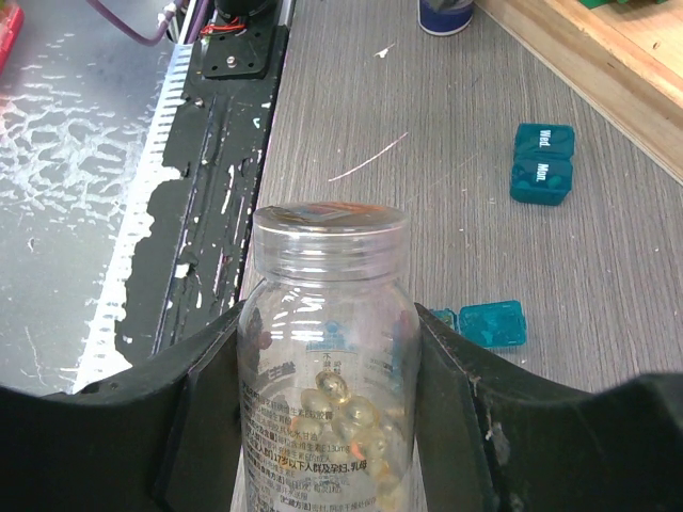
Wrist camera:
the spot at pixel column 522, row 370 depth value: 8.4 cm
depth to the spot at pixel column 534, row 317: 28.8 cm
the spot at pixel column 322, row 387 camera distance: 9.5 cm
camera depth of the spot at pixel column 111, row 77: 46.3 cm
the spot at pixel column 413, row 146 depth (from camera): 35.5 cm
